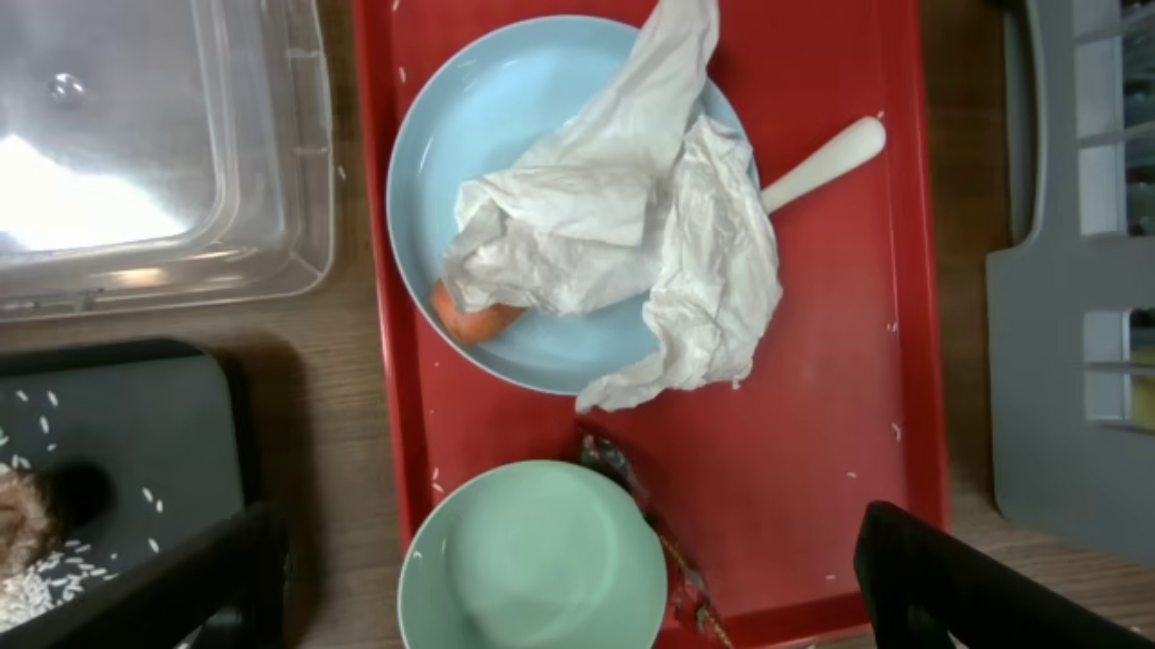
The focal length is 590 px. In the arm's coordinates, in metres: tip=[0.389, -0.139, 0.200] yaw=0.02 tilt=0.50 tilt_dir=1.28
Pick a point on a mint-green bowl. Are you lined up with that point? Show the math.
Mint-green bowl: at (535, 565)
Where the gripper would land: (509, 398)
Offset right in the picture ≈ 0.014 m
Offset up in the picture ≈ -0.086 m
Picture right, in the arm's axes = (cos(yaw), sin(yaw)) = (cos(0.02), sin(0.02)) = (1.000, 0.020)
Picture up, in the arm's axes = (-sin(yaw), cos(yaw)) = (-0.020, 1.000)
Move = offset right × picture right + offset up × picture up = 0.014 × (1.000, 0.020) + (-0.086) × (-0.020, 1.000) = (0.016, -0.086) m
New position = tip + move = (0.389, -0.139) + (0.016, -0.086) = (0.405, -0.225) m
Length of the move = √(0.016² + (-0.086)²) = 0.087 m
Lined up (within 0.02 m)? 0.087 ≥ 0.02, so no
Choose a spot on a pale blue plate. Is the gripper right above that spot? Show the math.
Pale blue plate: at (518, 82)
Where the gripper would land: (509, 398)
Offset right in the picture ≈ 0.002 m
Offset up in the picture ≈ 0.158 m
Picture right, in the arm's axes = (cos(yaw), sin(yaw)) = (cos(0.02), sin(0.02)) = (1.000, 0.020)
Picture up, in the arm's axes = (-sin(yaw), cos(yaw)) = (-0.020, 1.000)
Move = offset right × picture right + offset up × picture up = 0.002 × (1.000, 0.020) + 0.158 × (-0.020, 1.000) = (-0.001, 0.158) m
New position = tip + move = (0.389, -0.139) + (-0.001, 0.158) = (0.388, 0.019) m
Length of the move = √((-0.001)² + 0.158²) = 0.158 m
Lined up (within 0.02 m)? 0.158 ≥ 0.02, so no
